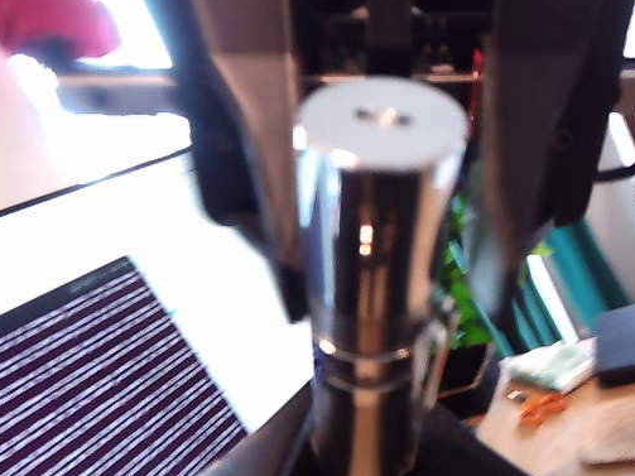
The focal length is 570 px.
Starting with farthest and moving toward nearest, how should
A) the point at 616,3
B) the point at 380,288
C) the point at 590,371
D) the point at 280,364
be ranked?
1. the point at 590,371
2. the point at 280,364
3. the point at 616,3
4. the point at 380,288

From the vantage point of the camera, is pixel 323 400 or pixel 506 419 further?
pixel 506 419

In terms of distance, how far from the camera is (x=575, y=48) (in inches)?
4.41

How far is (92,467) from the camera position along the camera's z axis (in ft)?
1.29

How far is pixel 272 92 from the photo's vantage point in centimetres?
12.1

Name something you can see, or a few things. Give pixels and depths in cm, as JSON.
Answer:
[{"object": "metallic laser pointer", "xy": [375, 335], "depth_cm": 6.9}]

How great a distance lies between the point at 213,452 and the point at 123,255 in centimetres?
17.6

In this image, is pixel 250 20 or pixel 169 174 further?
pixel 169 174

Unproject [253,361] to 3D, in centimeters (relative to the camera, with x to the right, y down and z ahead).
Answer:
(-5.7, 11.0, 50.6)

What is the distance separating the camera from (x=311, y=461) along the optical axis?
0.10 m

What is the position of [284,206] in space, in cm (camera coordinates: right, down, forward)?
(-0.7, -0.7, 12.1)

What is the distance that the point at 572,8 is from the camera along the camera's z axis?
11.4 cm

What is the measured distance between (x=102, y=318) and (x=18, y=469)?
117mm

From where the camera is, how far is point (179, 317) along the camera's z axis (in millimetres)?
481

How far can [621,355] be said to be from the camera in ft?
2.07

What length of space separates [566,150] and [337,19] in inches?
2.43

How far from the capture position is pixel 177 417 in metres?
0.44

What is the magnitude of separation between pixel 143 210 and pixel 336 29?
0.41m
